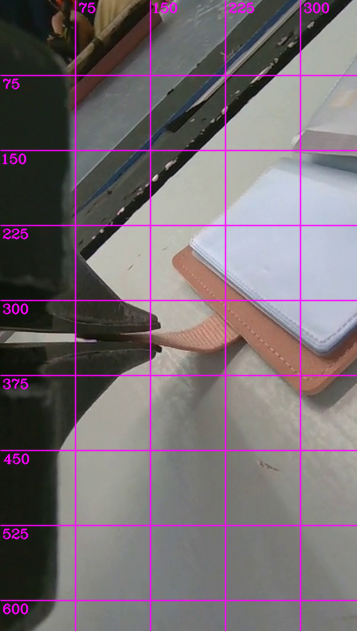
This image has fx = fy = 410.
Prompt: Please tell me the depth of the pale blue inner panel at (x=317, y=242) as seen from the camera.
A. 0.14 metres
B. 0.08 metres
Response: A.

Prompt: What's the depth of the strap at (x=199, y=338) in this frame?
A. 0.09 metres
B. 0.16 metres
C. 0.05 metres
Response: B.

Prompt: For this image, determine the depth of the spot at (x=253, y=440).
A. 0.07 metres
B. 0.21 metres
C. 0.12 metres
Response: C.

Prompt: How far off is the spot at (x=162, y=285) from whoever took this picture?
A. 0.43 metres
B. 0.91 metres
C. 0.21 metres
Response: C.

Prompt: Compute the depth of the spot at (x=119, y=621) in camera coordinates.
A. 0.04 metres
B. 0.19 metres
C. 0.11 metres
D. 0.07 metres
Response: C.

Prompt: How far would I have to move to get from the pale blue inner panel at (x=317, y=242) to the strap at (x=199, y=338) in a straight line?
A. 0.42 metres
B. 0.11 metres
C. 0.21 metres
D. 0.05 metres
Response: D.

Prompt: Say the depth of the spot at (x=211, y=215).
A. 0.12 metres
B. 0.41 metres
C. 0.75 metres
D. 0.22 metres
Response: D.

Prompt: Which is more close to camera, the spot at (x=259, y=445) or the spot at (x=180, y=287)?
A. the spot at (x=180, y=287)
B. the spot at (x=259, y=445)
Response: B.

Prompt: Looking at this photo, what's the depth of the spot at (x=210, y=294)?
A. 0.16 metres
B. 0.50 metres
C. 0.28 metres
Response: A.

